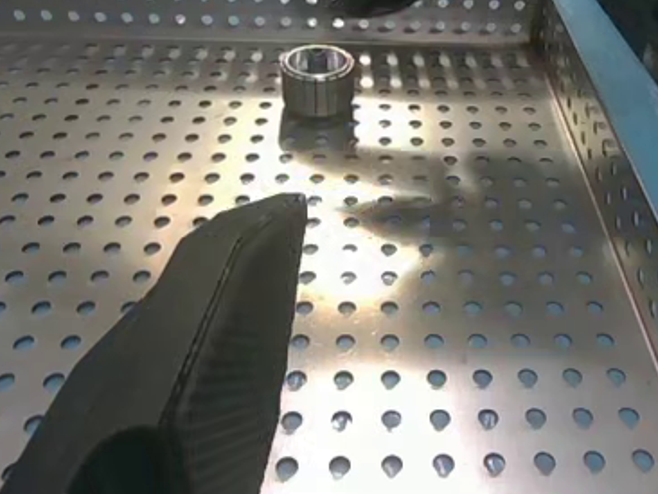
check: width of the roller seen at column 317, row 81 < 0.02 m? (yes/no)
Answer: No.
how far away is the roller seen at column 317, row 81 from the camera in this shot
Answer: About 0.325 m.
